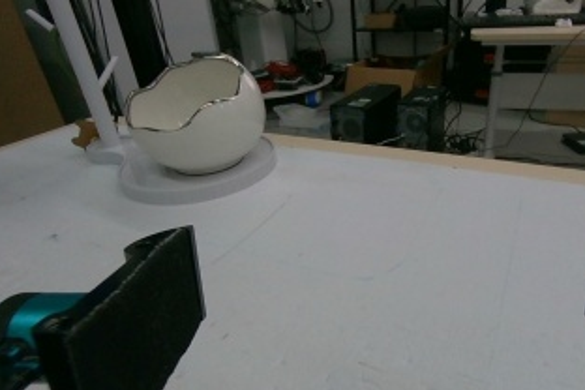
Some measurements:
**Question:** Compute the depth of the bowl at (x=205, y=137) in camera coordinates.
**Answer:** Approx. 37.4 cm.

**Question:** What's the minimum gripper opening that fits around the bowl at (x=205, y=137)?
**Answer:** Approx. 12.5 cm.

